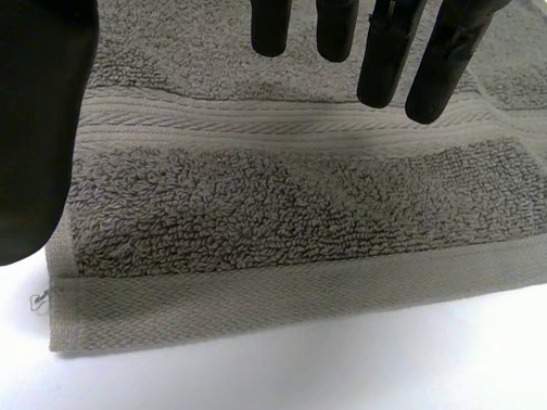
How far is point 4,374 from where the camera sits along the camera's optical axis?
114 mm

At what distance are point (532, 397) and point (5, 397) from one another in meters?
0.162

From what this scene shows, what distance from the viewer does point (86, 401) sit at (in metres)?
0.114

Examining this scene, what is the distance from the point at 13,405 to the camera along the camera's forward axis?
111 millimetres

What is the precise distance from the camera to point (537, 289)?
0.171 m

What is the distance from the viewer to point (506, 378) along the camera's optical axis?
5.78 inches

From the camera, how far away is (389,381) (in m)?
0.139

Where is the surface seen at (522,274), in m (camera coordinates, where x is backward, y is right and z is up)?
(-0.170, 0.097, -0.027)

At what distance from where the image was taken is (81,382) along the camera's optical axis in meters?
0.117

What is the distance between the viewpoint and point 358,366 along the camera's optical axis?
0.459ft

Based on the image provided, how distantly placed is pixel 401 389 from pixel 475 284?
2.03 inches

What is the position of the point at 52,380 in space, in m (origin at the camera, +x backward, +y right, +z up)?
(-0.116, -0.062, -0.049)

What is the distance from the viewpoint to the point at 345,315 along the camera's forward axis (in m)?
0.144

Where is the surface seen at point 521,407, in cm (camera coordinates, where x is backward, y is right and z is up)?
(-14.2, 8.1, -6.6)
